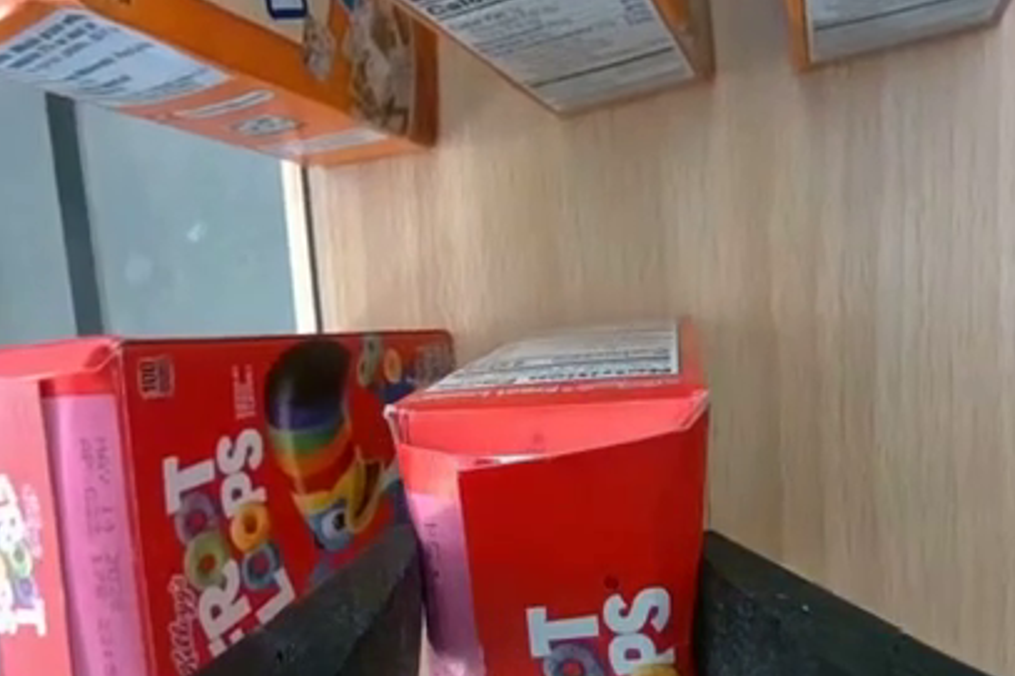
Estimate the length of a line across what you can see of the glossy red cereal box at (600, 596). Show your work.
Real size ≈ 3.2 cm
Edge pixels: (429, 605), (695, 592)
Size in the image = √((695 - 429)² + (605 - 592)²) = 266 px
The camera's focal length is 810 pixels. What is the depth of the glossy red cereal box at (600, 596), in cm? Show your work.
Depth = focal length × real size / size in the image = 810 × 3.2 / 266 = 9.7 cm
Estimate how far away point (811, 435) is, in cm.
20.1
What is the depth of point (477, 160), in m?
0.226
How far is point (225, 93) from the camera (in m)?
0.169
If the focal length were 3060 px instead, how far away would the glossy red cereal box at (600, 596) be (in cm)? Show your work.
Depth = focal length × real size / size in the image = 3060 × 3.2 / 266 = 36.8 cm
